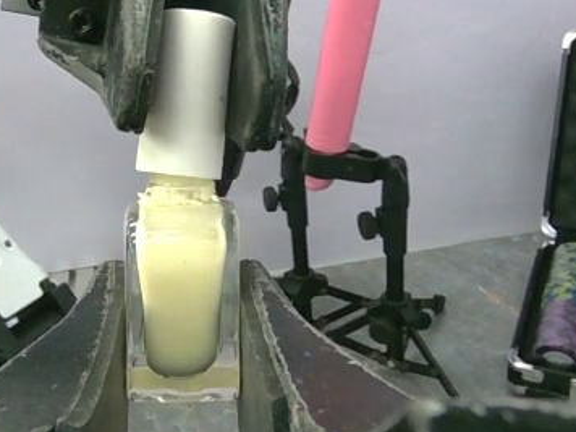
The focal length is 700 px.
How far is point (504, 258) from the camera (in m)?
0.736
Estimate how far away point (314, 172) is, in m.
0.513
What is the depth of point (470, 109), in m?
0.796
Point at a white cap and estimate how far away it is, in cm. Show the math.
Location: (186, 118)
Edge pixels: (178, 174), (194, 10)
Size in the image = sqrt((194 - 178)^2 + (174 - 10)^2) = 165 px
Physical size: about 2.9 cm
Depth = focal length * physical size / size in the image = 700 * 2.9 / 165 = 12.3 cm
